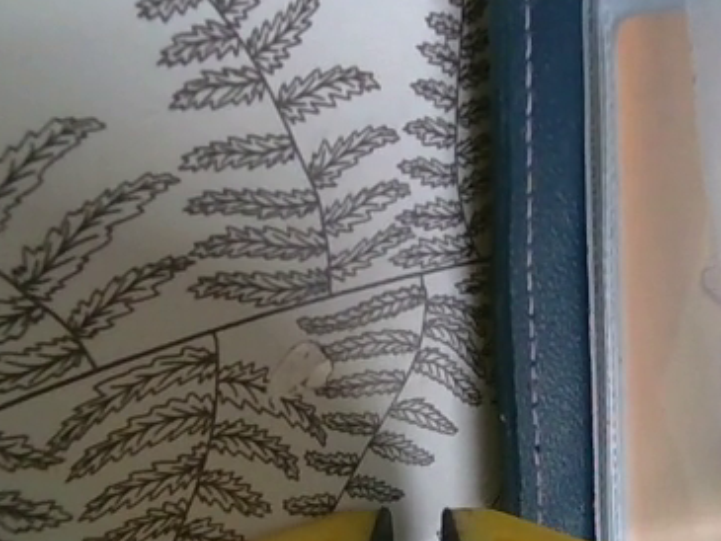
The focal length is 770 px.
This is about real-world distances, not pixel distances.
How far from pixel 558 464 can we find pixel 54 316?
0.205ft

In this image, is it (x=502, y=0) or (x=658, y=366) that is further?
(x=658, y=366)

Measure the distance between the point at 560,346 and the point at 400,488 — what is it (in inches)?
1.03

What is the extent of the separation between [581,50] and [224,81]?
4.0cm

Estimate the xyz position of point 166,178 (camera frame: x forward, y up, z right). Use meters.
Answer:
(0.070, 0.008, -0.017)

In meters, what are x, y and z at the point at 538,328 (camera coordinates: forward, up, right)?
(0.090, -0.007, 0.021)

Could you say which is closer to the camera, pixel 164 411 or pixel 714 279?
pixel 164 411

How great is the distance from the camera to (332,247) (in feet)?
0.27

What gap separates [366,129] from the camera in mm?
80

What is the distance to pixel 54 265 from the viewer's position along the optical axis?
0.219 feet

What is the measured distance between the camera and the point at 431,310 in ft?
0.30

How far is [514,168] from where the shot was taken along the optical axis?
8.3 cm

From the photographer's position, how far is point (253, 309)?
0.255 feet

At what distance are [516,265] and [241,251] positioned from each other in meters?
0.03

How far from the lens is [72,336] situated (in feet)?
0.23

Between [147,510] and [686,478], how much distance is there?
0.255 feet

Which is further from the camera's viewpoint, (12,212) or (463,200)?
(463,200)

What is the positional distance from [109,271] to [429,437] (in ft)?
0.15

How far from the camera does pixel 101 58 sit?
65 mm

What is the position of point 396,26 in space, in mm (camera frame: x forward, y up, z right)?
(79, 25, 4)

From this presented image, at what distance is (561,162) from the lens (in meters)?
0.09
